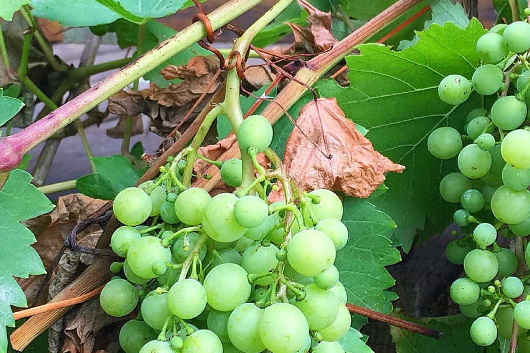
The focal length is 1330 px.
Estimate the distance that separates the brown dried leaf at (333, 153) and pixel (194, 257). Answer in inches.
The estimated distance from pixel (194, 257) to the brown dried leaf at (333, 153) is 2.9 inches.
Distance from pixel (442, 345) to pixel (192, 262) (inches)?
As the crow flies, pixel (192, 262) to pixel (442, 345) is 5.9 inches.
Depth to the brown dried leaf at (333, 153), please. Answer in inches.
The brown dried leaf at (333, 153) lies at roughly 17.7 inches from the camera.
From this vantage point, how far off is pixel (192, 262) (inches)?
The camera sees pixel (192, 262) at a depth of 15.7 inches.
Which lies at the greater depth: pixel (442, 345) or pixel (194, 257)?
Seen from the camera, of pixel (442, 345) and pixel (194, 257) the further one is pixel (442, 345).
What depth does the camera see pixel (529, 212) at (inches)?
The estimated depth of pixel (529, 212) from the camera is 17.6 inches.
